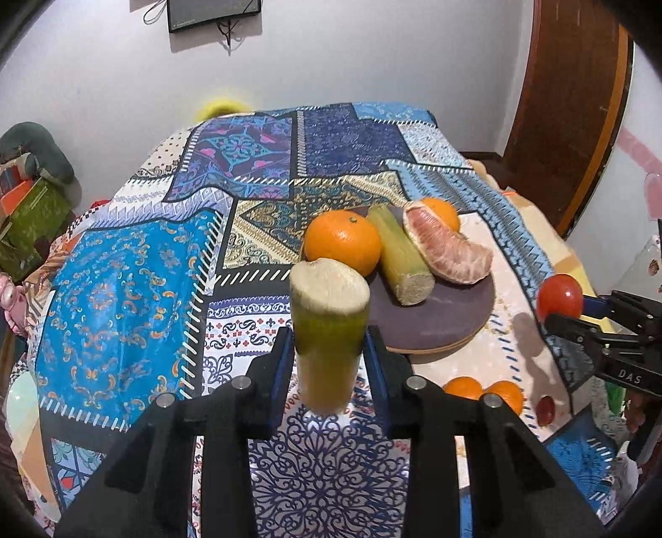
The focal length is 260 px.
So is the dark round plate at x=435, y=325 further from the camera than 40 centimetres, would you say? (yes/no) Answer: No.
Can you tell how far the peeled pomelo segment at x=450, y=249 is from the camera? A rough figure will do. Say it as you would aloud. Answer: Twenty-two centimetres.
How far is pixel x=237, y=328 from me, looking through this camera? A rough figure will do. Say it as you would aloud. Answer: Twenty centimetres.
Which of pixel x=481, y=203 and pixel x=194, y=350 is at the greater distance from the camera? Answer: Pixel x=481, y=203.
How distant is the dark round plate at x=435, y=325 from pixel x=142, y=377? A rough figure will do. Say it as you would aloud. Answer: Twenty-five centimetres.
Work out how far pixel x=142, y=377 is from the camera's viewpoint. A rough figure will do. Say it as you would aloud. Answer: Sixteen centimetres.
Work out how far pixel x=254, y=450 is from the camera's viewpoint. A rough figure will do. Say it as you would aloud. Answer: Fourteen centimetres.
